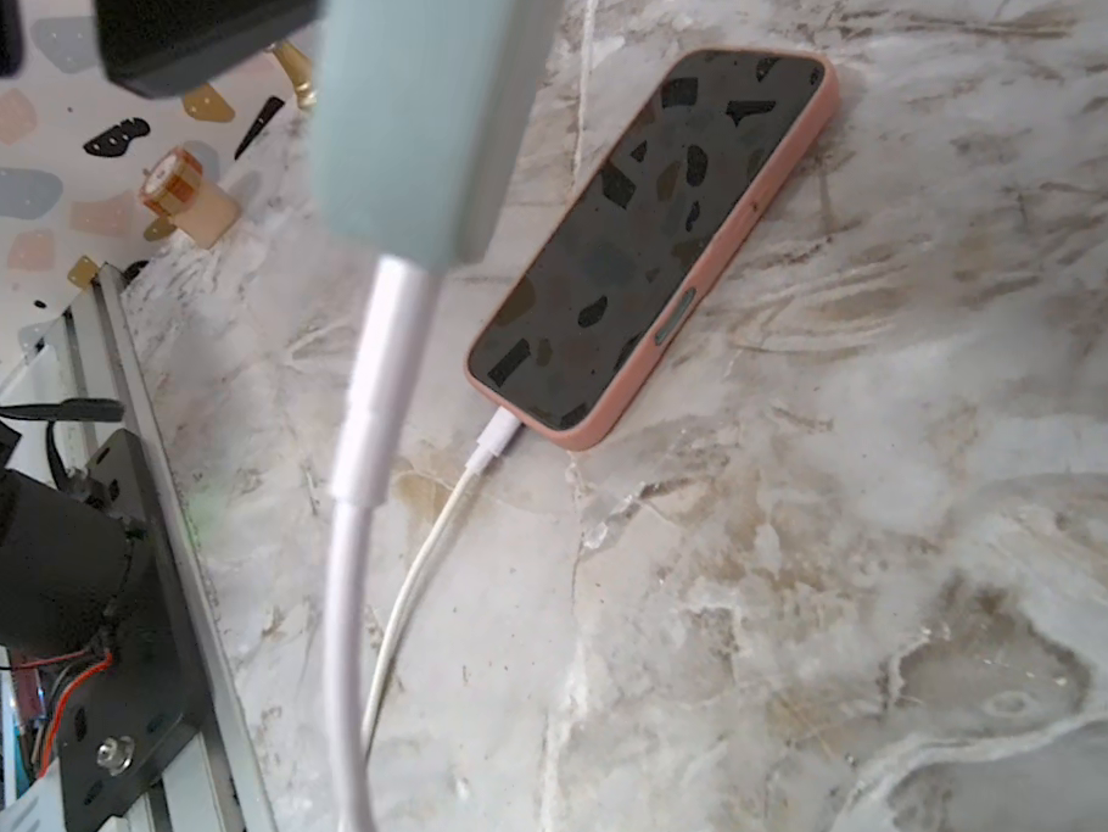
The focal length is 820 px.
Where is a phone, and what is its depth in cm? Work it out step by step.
Pixel: (658, 222)
Edges: (520, 417), (779, 52)
Span in the image = √((779 - 520)² + (417 - 52)²) = 448 px
Actual span ≈ 14.7 cm
Depth = focal length × actual span / span in the image = 820 × 14.7 / 448 = 26.9 cm
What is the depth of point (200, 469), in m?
0.392
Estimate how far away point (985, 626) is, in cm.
17.7
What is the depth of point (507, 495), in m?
0.275
